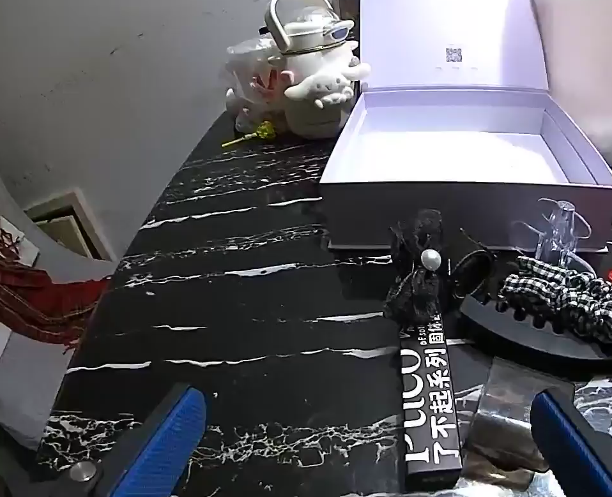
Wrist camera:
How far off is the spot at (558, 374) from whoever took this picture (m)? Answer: 0.18 m
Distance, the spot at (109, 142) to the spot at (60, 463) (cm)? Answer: 75 cm
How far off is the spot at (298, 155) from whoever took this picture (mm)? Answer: 461 mm
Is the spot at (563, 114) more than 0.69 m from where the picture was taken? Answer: No
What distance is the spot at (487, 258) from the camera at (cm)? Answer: 22 cm
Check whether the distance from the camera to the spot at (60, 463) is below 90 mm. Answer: No
